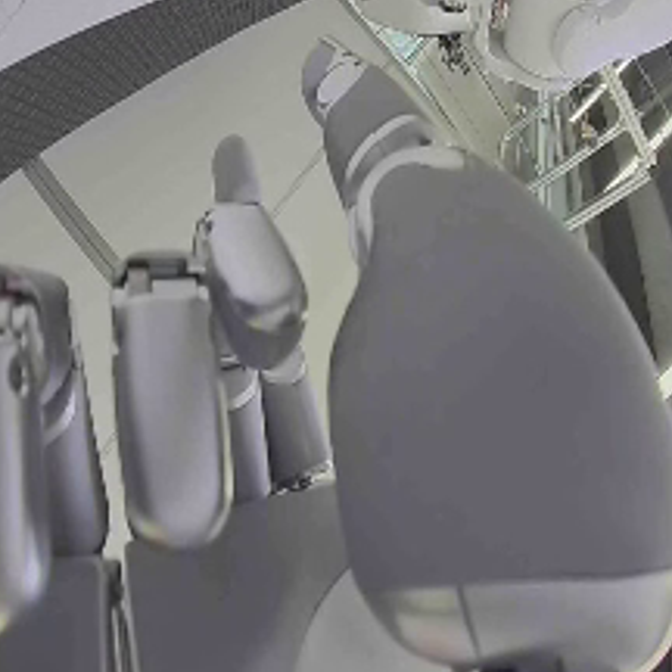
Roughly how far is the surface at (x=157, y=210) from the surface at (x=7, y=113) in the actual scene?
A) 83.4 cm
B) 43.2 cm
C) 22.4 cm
A)
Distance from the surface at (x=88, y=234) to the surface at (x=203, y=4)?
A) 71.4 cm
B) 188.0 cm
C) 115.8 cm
A)
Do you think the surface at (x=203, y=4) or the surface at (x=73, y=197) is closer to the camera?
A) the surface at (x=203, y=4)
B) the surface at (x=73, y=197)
A)
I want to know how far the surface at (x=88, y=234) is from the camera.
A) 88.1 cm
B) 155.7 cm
A)
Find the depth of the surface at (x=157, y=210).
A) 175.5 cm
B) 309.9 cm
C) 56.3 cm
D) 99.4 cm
D)
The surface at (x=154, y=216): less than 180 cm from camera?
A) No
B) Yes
B)
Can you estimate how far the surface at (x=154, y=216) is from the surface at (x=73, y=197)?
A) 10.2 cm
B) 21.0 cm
B)
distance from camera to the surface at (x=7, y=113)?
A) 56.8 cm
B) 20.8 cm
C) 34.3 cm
B)
